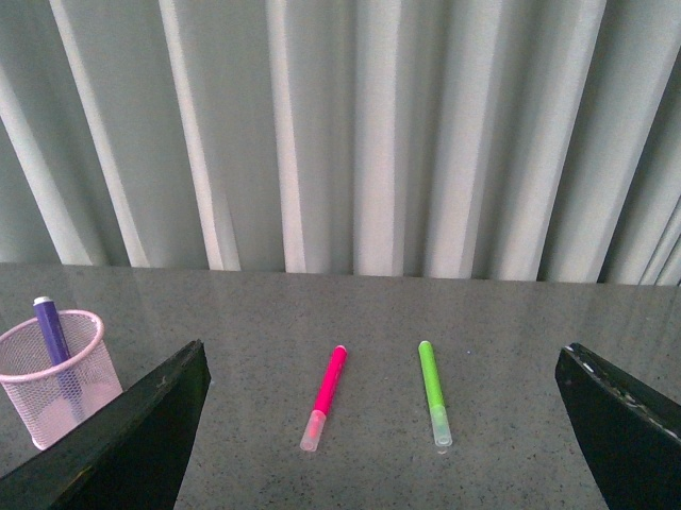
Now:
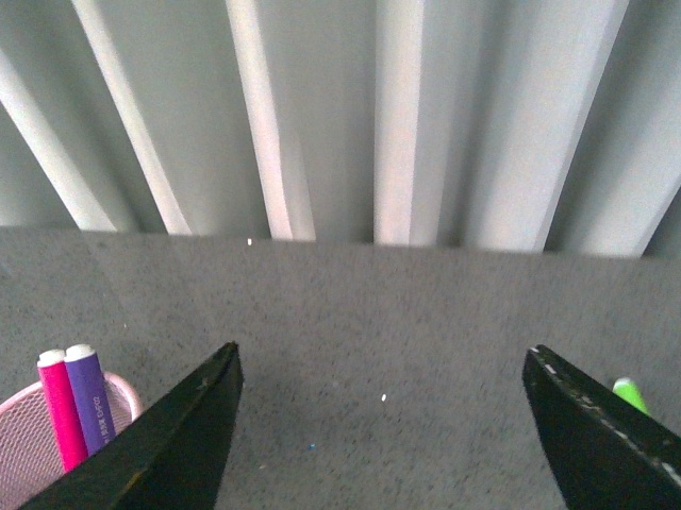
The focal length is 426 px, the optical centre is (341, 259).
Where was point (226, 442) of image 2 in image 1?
on the gripper
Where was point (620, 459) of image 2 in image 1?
on the gripper
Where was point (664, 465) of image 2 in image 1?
on the gripper
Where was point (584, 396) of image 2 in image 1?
on the gripper
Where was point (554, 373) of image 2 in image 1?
on the gripper
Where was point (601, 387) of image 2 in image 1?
on the gripper
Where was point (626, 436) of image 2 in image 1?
on the gripper
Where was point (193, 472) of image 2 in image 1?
on the gripper
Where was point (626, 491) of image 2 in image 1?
on the gripper
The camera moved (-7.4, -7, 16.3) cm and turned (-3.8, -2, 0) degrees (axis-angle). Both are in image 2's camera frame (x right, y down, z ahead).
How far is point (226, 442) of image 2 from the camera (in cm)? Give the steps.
In image 1: it moves with the camera, so can't triangulate
Depth ≈ 9.0 cm
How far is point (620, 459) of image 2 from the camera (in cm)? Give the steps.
In image 1: it moves with the camera, so can't triangulate
Depth ≈ 6.8 cm
